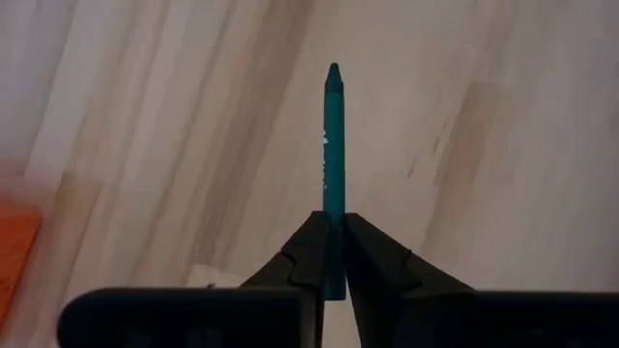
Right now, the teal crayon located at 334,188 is 1.6 centimeters from the gripper tips.
